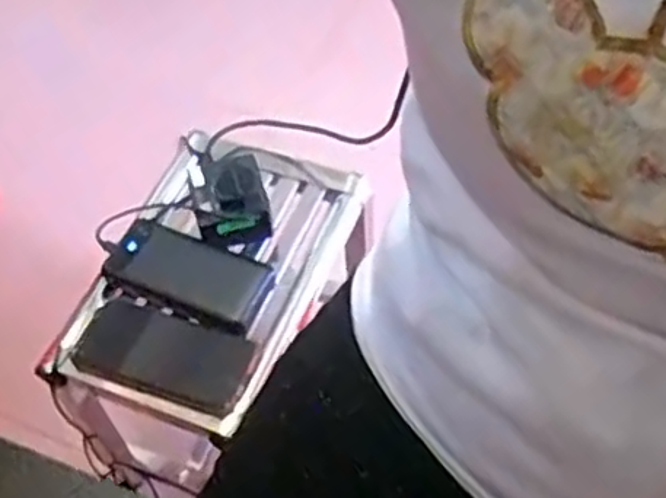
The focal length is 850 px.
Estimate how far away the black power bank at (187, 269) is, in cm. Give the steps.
Endpoints: (114, 245), (262, 304)
Actual span ≈ 15.1 cm
Apparent span = sqrt((262 - 114)^2 + (304 - 245)^2) = 159 px
Depth = focal length * actual span / apparent span = 850 * 15.1 / 159 = 80.7 cm
